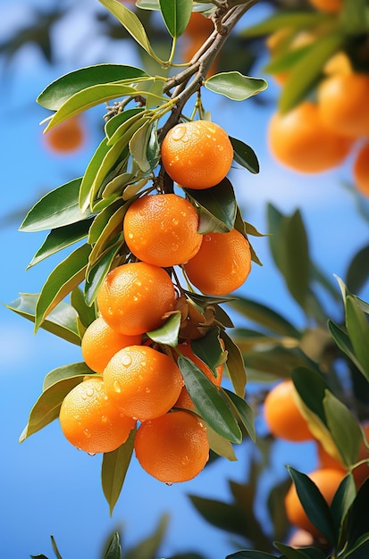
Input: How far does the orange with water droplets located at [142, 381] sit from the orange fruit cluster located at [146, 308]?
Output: About 5.6 cm.
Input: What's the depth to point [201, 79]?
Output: About 87.1 cm.
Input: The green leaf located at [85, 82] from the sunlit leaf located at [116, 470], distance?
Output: About 32.6 cm.
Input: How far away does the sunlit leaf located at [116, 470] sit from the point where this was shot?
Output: About 91.8 cm.
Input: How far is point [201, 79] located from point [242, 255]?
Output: About 15.0 cm.
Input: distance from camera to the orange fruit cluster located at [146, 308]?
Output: About 81.0 cm.
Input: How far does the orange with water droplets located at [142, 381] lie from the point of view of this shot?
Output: About 79.2 cm.
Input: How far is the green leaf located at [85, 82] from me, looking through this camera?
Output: About 86.2 cm.
